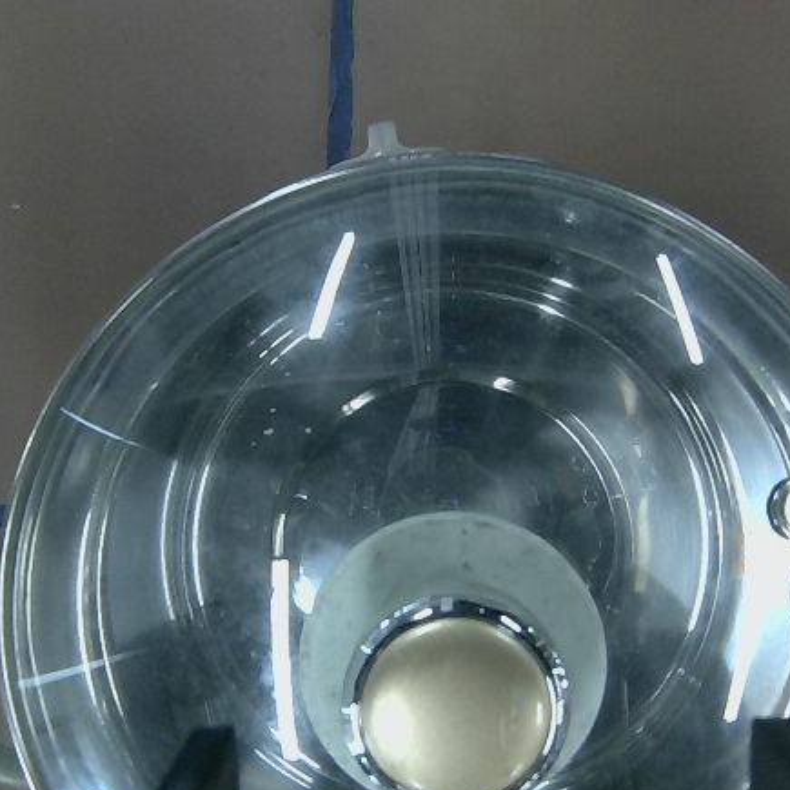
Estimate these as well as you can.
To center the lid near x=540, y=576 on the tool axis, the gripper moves 1.4cm right and 2.5cm up.
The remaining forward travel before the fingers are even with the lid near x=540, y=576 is 3.0cm.
